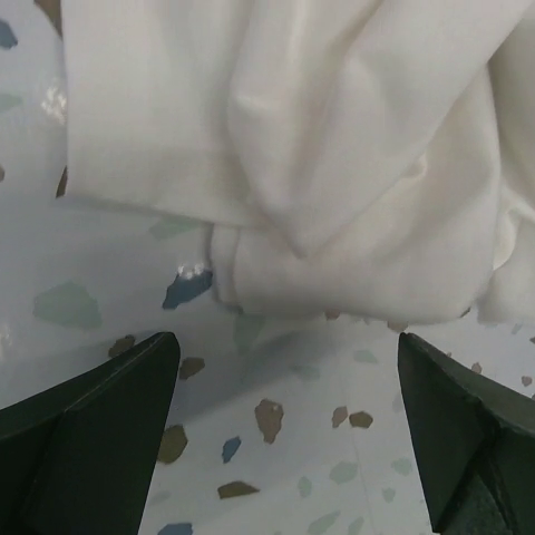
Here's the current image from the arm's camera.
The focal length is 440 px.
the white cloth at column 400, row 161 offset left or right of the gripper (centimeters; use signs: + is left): -4
